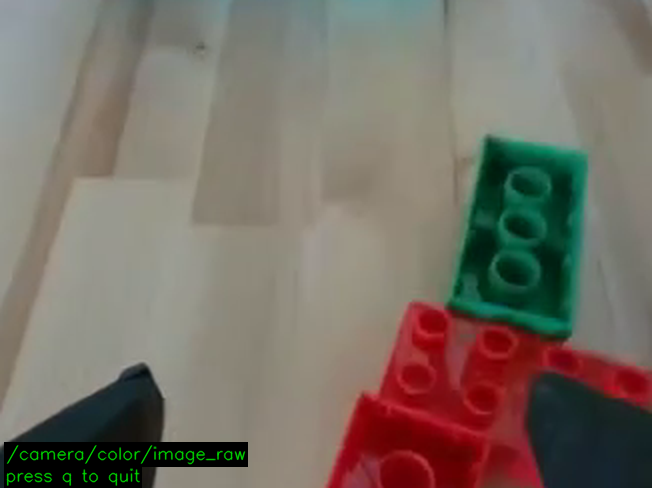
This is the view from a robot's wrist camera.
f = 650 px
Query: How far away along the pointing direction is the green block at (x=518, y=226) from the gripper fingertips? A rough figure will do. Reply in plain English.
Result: The fingertips would draw level with the green block at (x=518, y=226) after a forward move of 3 in.
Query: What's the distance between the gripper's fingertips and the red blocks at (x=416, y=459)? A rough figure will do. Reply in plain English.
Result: From the end effector fingertips to the red blocks at (x=416, y=459) it is 2 in.
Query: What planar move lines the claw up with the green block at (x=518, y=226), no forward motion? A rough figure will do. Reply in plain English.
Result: Before approaching the green block at (x=518, y=226), the arm must first move 2 in right and 0 in up.
